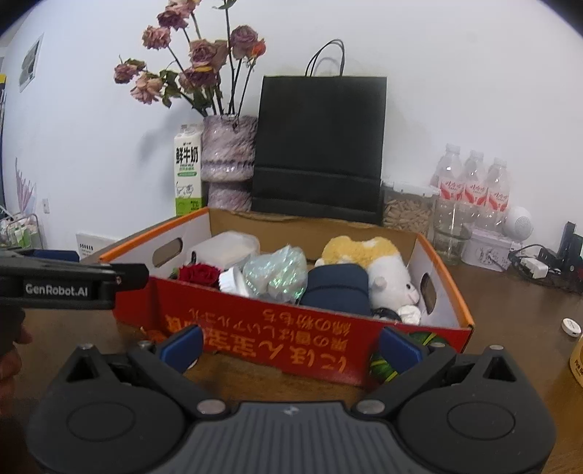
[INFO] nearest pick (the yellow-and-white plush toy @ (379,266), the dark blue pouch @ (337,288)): dark blue pouch
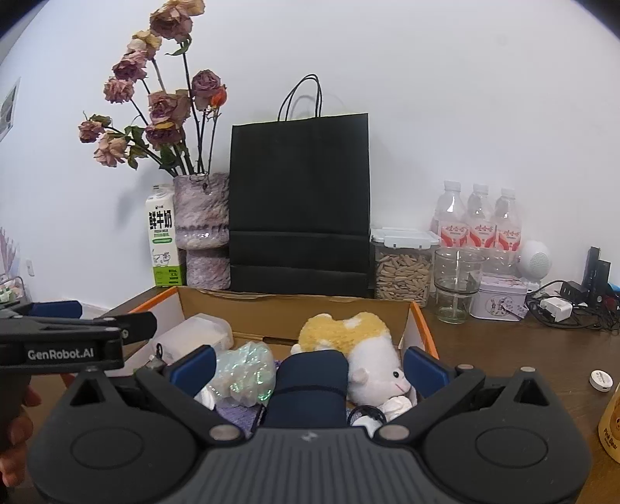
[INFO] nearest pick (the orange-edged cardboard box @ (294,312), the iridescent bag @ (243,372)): iridescent bag
